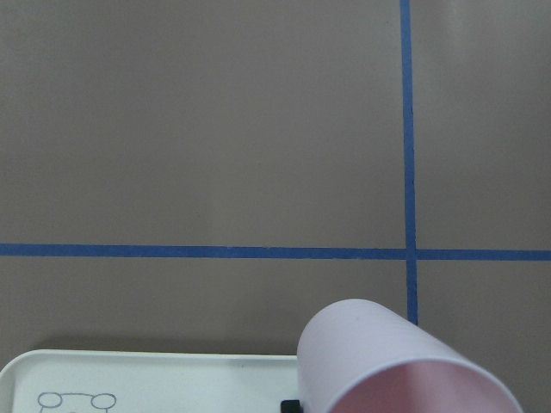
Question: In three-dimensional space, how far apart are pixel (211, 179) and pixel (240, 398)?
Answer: approx. 18.8cm

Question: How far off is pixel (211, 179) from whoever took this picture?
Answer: approx. 35.5cm

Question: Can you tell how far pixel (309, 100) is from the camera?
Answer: approx. 37.4cm

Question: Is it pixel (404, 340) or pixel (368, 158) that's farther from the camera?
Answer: pixel (368, 158)

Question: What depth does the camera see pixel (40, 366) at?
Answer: approx. 31.9cm

